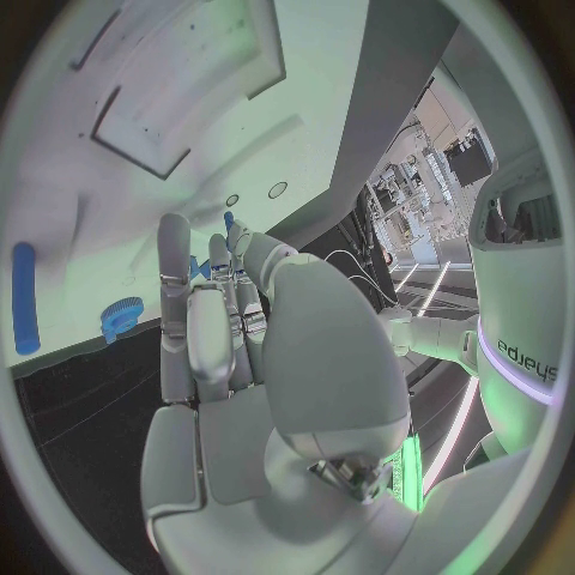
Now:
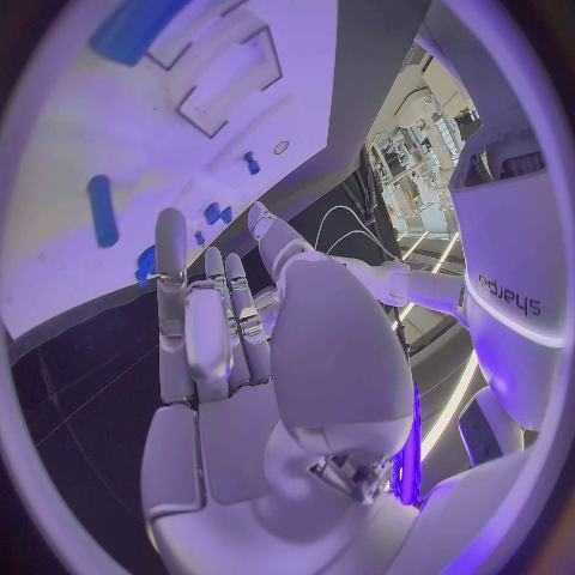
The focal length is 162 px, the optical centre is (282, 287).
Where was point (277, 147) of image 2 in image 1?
[272, 190]
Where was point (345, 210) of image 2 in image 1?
[344, 254]
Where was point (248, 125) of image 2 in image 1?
[230, 157]
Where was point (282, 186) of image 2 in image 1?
[275, 232]
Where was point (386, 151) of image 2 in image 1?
[377, 188]
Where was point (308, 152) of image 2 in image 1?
[308, 195]
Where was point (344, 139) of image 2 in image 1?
[347, 180]
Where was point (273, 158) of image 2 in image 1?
[266, 203]
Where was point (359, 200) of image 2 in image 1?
[356, 241]
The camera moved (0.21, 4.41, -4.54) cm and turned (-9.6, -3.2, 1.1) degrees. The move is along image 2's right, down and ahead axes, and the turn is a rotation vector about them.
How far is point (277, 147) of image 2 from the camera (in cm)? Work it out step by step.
Match in image 1: (272, 190)
Lens distortion: too large to triangulate
Depth by eye ≈ 18.5 cm
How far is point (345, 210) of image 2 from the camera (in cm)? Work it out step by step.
Match in image 1: (344, 254)
Lens distortion: too large to triangulate
Depth by eye ≈ 66.8 cm
